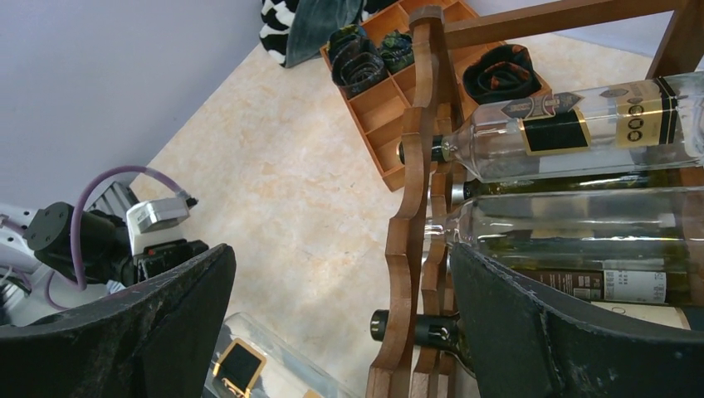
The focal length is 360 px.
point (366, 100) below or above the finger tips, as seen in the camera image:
Above.
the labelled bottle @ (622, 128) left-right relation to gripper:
Right.
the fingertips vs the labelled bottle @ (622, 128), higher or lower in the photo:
Lower.
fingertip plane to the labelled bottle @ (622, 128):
0.15 meters.
